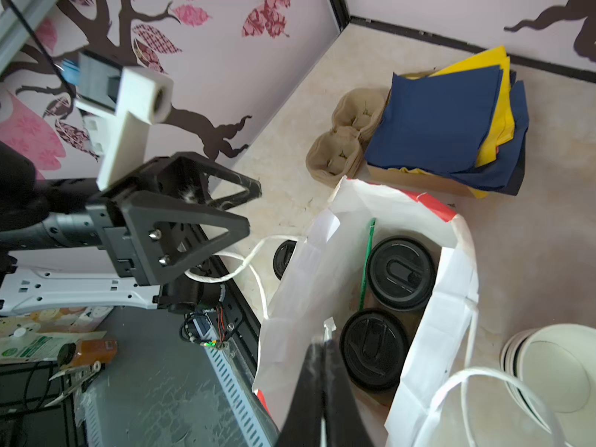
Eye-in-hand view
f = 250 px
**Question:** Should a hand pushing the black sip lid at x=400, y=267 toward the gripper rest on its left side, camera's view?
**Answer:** no

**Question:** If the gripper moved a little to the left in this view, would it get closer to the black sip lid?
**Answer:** no

